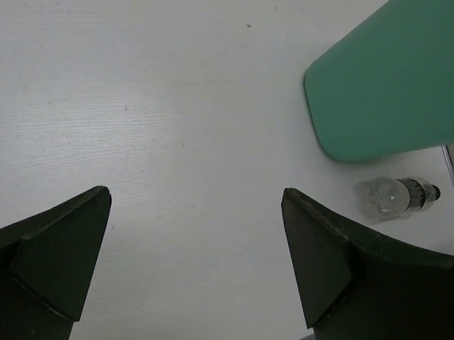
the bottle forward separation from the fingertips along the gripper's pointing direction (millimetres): 170
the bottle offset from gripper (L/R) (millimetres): right 279
